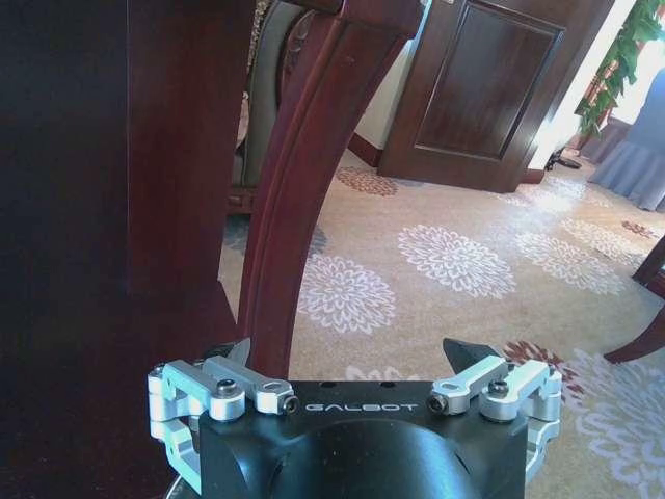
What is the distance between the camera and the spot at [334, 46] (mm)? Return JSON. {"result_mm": 308}
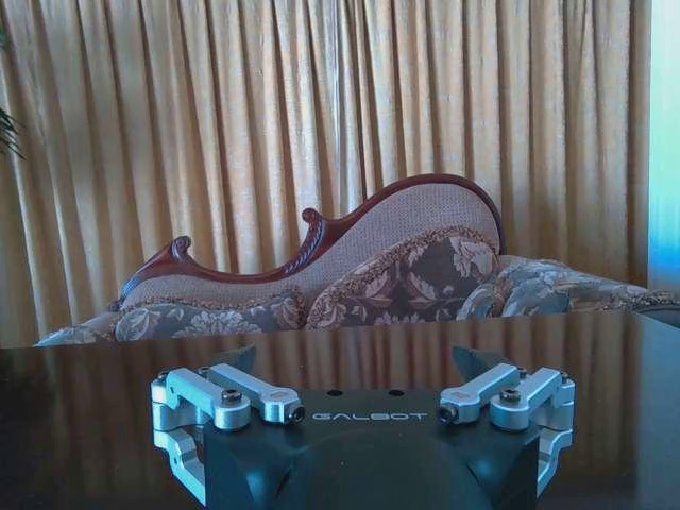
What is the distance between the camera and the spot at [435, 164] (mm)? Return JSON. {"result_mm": 2286}
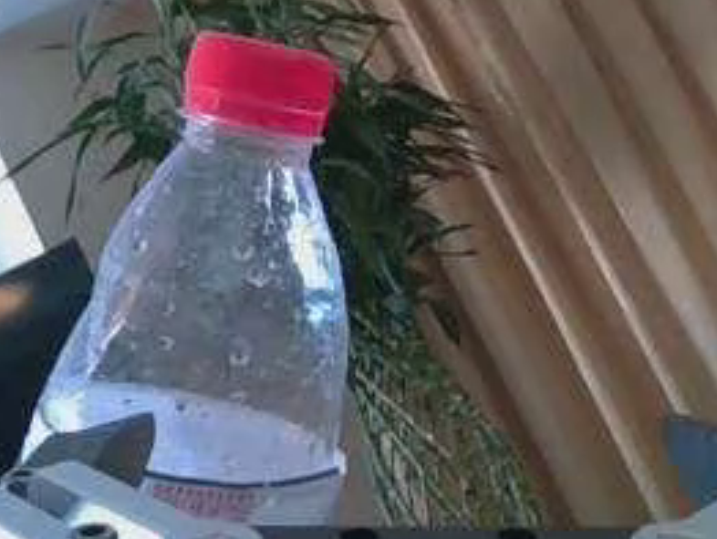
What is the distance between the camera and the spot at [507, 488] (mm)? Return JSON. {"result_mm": 2187}
